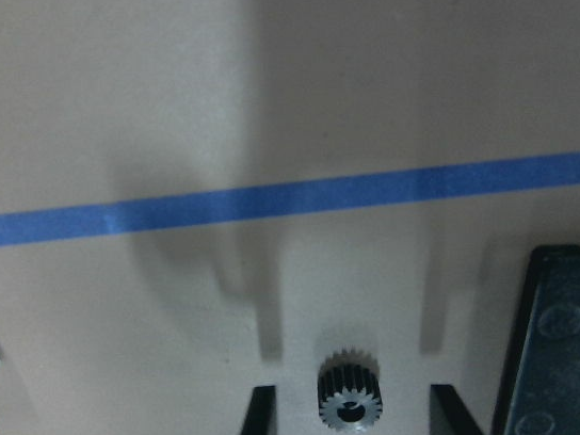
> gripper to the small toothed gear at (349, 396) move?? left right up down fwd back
Left: 0.001 m, then up: 0.005 m, then forward: 0.002 m
